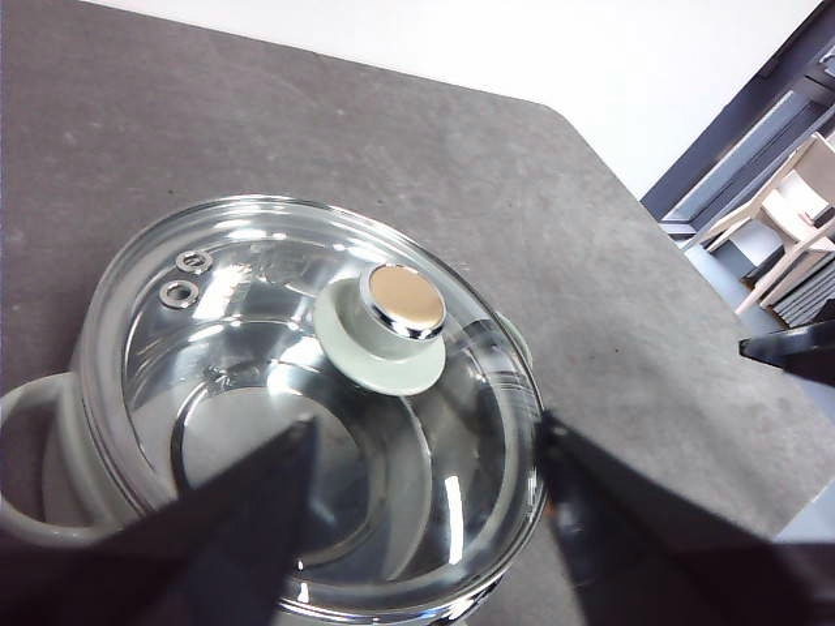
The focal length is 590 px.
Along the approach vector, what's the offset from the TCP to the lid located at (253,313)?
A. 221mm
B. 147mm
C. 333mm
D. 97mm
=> A
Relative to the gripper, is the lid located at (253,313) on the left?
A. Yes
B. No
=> A
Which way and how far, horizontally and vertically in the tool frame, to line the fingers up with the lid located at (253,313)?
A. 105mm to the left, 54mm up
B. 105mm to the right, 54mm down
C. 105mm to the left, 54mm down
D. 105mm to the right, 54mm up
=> C
